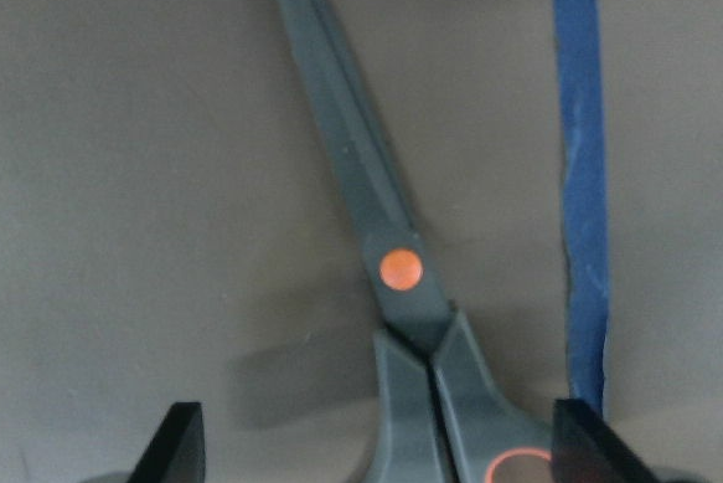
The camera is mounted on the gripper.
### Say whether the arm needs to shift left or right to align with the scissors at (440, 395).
Right.

